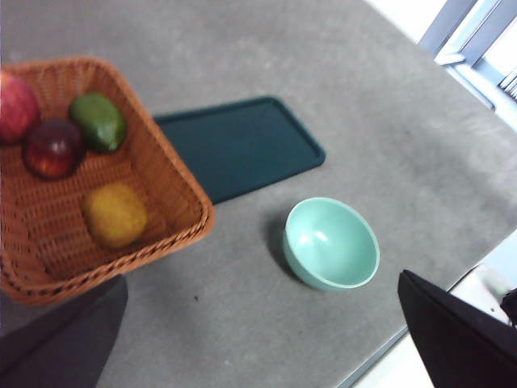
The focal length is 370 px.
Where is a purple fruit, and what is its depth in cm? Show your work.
Pixel: (53, 148)
Edges: (35, 174), (72, 124)
Apparent span = sqrt((72 - 35)**2 + (174 - 124)**2) = 62 px
Actual span ~ 6.4 cm
Distance from the camera = focal length * actual span / apparent span = 370 * 6.4 / 62 = 38.2 cm
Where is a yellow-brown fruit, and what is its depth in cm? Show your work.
Pixel: (113, 214)
Edges: (102, 187), (130, 243)
Apparent span = sqrt((130 - 102)**2 + (243 - 187)**2) = 63 px
Actual span ~ 6.4 cm
Distance from the camera = focal length * actual span / apparent span = 370 * 6.4 / 63 = 37.6 cm
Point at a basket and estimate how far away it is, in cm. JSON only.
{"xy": [174, 175], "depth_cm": 41.1}
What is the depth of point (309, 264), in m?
0.467
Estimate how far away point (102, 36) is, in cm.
59.9
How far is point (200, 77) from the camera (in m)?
0.621
